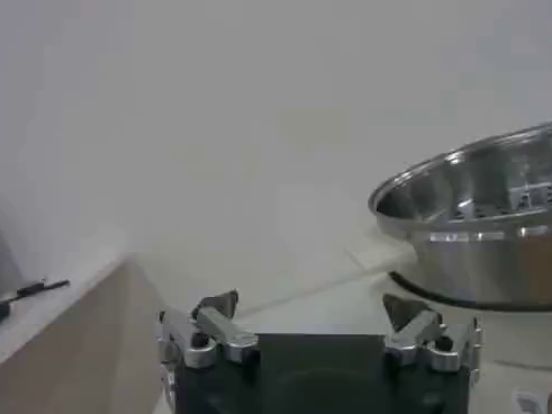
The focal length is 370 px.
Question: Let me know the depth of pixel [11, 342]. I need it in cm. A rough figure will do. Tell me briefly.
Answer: 44 cm from the camera.

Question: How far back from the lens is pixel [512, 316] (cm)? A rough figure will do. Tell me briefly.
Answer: About 26 cm.

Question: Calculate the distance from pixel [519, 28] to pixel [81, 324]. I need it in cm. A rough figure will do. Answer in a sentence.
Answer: I'd say 100 cm.

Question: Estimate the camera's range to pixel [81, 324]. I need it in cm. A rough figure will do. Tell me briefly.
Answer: Looks like 79 cm.

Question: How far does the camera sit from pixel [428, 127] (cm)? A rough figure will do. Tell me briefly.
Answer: Depth: 66 cm.

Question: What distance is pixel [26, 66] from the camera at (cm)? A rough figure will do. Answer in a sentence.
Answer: The camera is 69 cm from pixel [26, 66].

